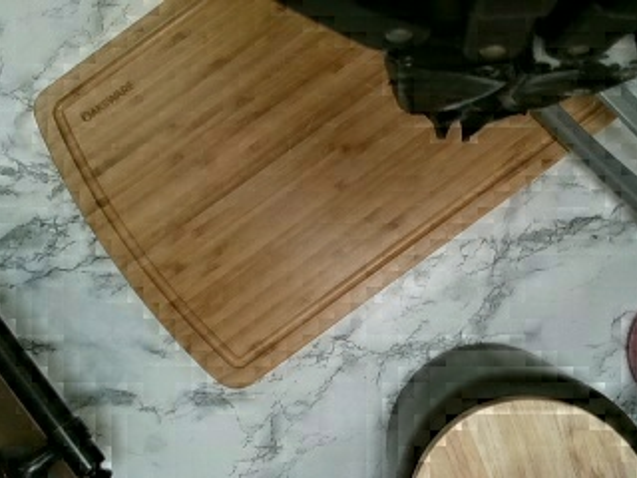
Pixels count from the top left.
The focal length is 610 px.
[request] Depth check: is the bamboo cutting board seen at <259, 188> in front of point <480, 393> from the camera's point of view?
A. No
B. Yes
[reply] A
[request] Depth reading at point <297, 445>?
A. 506 mm
B. 242 mm
[reply] A
[request] please estimate depth for point <267, 166>
A. 795 mm
B. 497 mm
[reply] B
